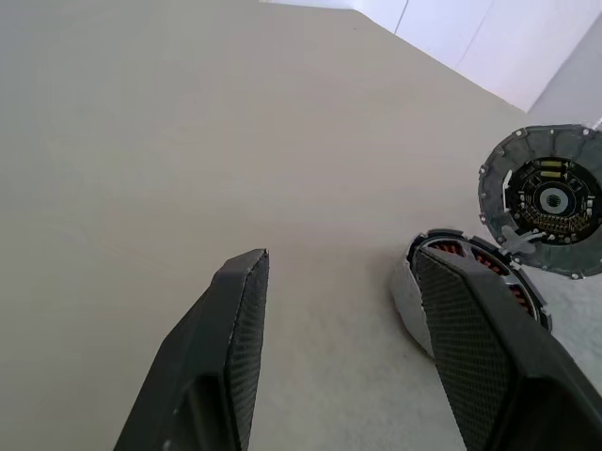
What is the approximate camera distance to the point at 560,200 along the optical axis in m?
0.18

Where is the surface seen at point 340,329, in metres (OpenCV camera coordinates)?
(0.022, 0.055, 0.201)

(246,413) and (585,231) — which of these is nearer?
(246,413)

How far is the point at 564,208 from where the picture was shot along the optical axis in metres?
0.18

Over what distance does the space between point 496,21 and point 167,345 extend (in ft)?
3.62

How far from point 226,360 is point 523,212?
0.624ft

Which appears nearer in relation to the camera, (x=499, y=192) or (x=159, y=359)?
(x=159, y=359)

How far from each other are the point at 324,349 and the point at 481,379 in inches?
5.12

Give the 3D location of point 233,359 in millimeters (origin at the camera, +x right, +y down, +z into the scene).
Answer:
(-12, 23, 64)

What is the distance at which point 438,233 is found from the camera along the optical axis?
0.23 m

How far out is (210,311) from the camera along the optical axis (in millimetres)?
69

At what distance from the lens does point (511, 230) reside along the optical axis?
0.660ft

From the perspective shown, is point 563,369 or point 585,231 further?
point 585,231

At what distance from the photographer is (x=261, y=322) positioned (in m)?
0.10

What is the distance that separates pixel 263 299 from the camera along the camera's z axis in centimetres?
9.9

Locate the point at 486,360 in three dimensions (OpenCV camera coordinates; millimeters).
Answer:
(33, 24, 65)

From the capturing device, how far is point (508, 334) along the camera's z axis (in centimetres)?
6.2

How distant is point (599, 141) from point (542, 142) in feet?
0.07

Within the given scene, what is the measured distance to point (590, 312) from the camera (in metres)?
0.26

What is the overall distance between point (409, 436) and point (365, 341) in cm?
4.9
